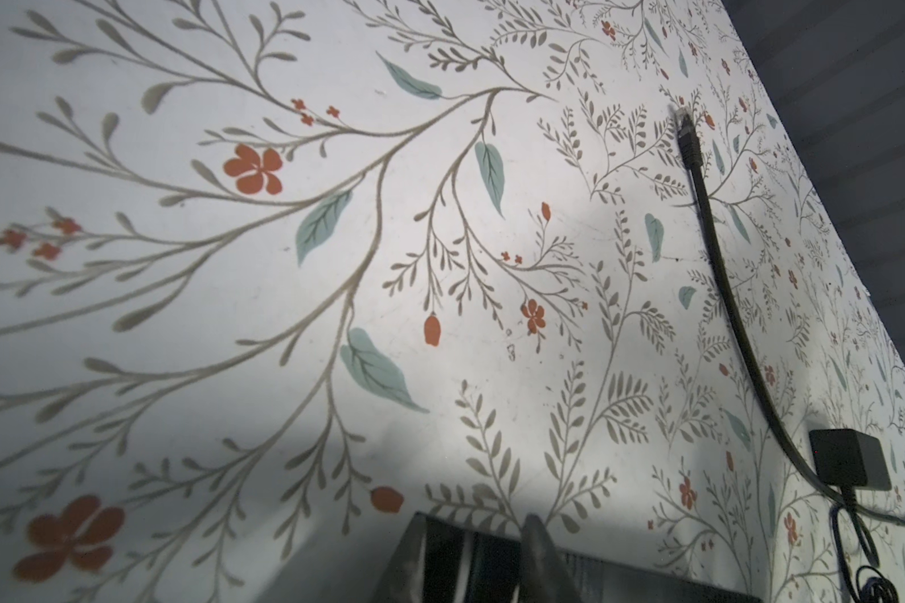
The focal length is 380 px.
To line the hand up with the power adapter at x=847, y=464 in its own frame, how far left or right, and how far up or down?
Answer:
0.253 meters to the right, 0.110 meters down.
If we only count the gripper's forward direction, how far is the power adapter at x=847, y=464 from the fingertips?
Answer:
0.125 meters.
